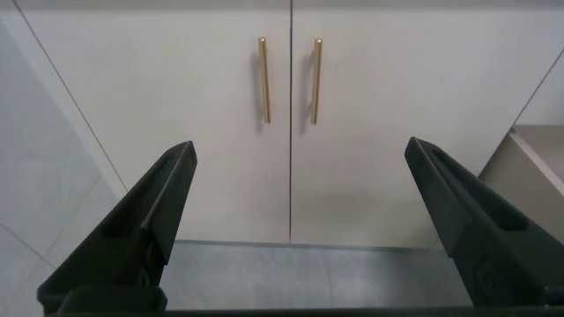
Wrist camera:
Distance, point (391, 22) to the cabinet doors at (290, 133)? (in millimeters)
Around 238 millimeters
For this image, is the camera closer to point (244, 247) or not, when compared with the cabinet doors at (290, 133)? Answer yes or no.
No
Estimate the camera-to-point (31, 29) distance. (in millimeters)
Around 421 millimeters
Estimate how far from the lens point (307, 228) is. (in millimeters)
Around 744 millimeters
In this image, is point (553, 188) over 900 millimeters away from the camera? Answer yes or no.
No
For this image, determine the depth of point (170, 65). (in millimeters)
Around 445 millimeters
